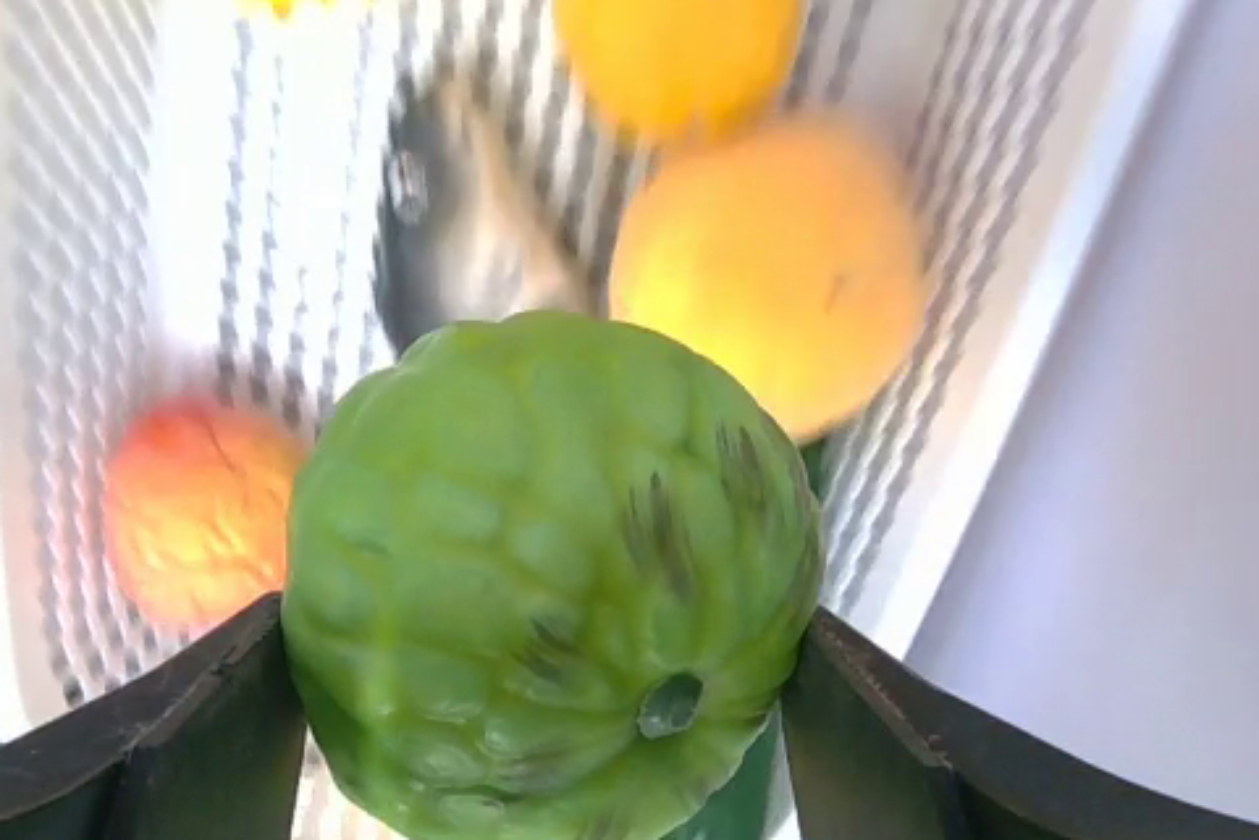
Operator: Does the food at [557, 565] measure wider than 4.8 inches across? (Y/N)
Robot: N
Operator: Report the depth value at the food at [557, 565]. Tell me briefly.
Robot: Approximately 4.3 inches.
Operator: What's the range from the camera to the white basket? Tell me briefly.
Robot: About 11.3 inches.
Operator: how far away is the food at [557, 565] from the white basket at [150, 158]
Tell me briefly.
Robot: 9.3 inches or so.
